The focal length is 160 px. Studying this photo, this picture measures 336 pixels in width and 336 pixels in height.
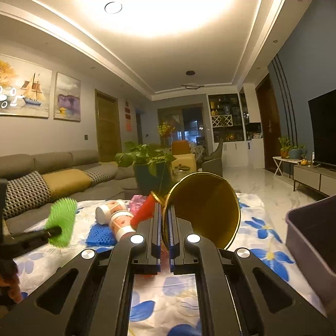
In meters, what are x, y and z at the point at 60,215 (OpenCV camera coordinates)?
(-0.212, 0.093, 0.253)

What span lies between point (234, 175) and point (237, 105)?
244.1 cm

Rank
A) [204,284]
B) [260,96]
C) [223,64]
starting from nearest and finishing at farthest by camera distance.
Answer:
[204,284] → [223,64] → [260,96]

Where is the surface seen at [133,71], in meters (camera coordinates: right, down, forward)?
(-0.796, -2.256, 3.183)

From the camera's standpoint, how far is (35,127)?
4.819ft

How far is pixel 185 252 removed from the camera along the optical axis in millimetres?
74

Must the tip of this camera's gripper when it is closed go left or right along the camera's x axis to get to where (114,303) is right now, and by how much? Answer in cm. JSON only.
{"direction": "left", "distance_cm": 1.6}

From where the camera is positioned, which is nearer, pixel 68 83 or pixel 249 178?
pixel 68 83

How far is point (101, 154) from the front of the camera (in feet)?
9.746

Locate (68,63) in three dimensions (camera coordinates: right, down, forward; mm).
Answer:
(-1659, -1785, 1876)

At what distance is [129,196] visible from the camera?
68.15 inches

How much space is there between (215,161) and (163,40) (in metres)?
2.257

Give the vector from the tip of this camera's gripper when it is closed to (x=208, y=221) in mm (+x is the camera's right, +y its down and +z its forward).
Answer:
(41, 14, 15)

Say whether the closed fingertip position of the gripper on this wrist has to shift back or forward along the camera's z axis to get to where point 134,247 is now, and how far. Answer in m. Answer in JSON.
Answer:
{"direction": "back", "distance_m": 0.057}

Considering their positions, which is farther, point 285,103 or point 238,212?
point 285,103

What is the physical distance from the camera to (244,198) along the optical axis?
51.0cm

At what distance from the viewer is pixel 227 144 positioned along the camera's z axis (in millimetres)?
4751

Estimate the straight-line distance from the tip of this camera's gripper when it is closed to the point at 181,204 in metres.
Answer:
0.022

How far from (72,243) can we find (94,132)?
283.9cm

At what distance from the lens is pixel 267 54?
205.4 centimetres

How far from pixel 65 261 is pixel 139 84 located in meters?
4.489

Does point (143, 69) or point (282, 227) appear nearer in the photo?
point (282, 227)

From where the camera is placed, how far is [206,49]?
244.9 cm

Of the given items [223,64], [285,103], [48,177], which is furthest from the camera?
[223,64]

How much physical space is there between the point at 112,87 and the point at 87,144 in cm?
174.5

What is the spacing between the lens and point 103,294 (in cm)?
4.2

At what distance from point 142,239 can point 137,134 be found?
16.518 feet
